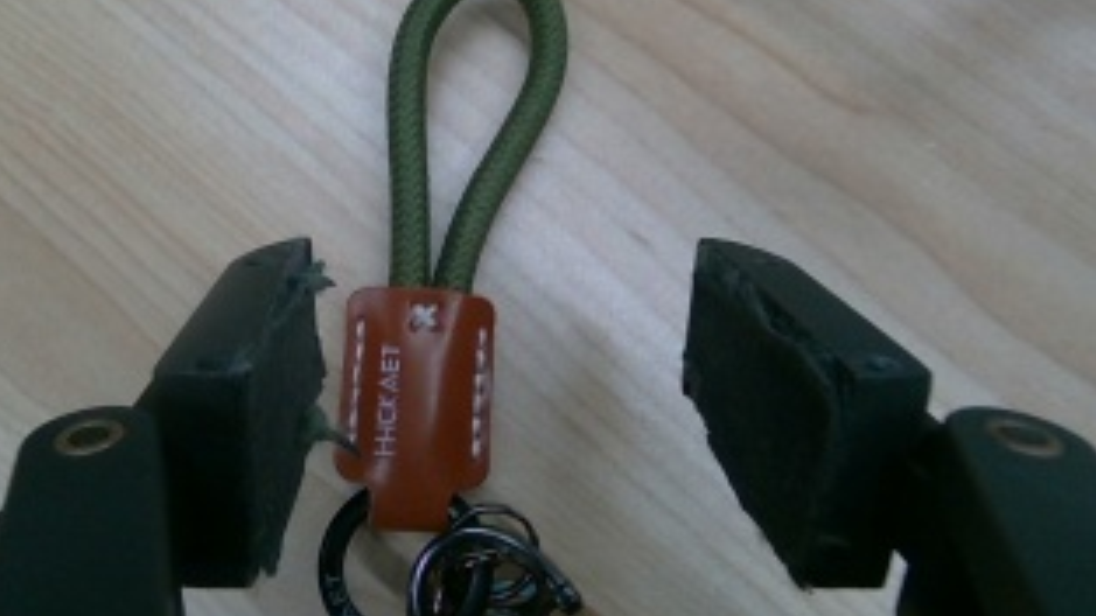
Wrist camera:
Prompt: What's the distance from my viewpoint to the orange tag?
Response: The camera is 12 cm from the orange tag.

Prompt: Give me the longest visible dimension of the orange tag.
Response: I'd put the orange tag at 4 cm.

